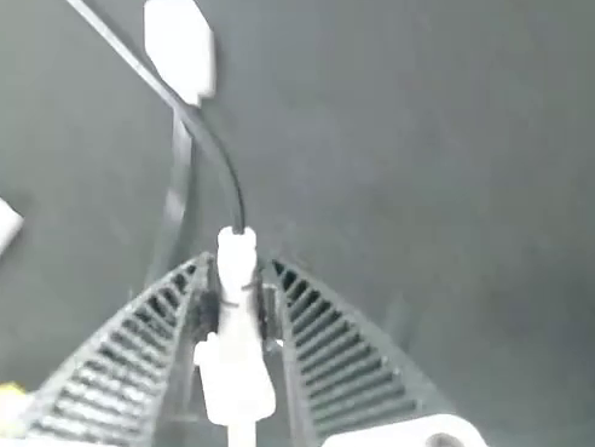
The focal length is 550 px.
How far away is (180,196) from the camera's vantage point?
31.0 centimetres

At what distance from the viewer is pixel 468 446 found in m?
0.079

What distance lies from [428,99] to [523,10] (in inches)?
2.84

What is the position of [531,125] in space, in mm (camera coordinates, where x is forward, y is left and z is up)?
(278, -116, 49)

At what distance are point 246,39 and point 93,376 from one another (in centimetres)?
28.5

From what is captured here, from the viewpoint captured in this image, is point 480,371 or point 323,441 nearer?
point 323,441

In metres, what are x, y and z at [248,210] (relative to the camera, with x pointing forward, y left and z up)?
(0.298, 0.027, 0.007)

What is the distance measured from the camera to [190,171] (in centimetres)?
31.5

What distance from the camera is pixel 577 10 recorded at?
0.294 m

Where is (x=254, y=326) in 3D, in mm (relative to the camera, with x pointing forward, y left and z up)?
(125, 10, -23)

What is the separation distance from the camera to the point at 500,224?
0.265 meters

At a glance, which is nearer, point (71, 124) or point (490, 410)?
point (490, 410)

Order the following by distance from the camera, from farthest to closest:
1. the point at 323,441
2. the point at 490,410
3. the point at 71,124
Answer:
the point at 71,124, the point at 490,410, the point at 323,441

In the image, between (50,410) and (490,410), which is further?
(490,410)

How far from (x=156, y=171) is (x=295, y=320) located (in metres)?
0.231

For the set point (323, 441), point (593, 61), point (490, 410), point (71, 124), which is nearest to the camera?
point (323, 441)

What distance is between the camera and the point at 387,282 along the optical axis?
267 millimetres

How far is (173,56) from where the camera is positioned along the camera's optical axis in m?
0.321

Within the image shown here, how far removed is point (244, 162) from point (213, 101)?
50 millimetres

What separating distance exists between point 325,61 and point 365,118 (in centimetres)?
4.7

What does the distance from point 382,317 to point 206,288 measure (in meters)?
0.156

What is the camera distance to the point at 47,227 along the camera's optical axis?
324 millimetres

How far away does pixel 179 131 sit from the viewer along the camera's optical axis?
326 mm
